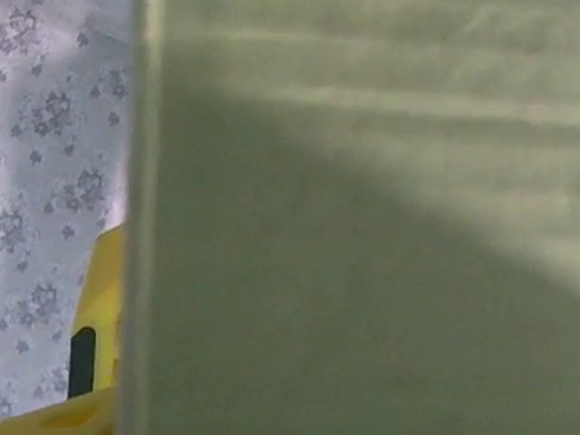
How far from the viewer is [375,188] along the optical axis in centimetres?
5.3

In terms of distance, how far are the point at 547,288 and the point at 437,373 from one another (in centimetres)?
1.2

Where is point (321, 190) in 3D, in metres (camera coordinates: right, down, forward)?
(0.003, -0.002, 0.053)

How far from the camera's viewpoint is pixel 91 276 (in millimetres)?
180

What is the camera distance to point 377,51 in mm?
52

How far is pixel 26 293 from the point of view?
71.8 centimetres

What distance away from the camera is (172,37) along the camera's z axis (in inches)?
2.02

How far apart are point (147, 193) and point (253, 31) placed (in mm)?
15

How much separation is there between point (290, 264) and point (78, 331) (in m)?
0.133

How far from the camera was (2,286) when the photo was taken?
0.708 m

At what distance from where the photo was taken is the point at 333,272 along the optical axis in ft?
0.177

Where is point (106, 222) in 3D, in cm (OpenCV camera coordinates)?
(-19.7, 0.4, 73.5)

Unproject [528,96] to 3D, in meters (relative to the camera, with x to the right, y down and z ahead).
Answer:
(0.020, -0.010, 0.053)

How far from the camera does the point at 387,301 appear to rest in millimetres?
54

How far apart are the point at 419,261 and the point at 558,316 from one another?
0.013 m

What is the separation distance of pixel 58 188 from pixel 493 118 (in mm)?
704

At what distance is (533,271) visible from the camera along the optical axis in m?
0.054
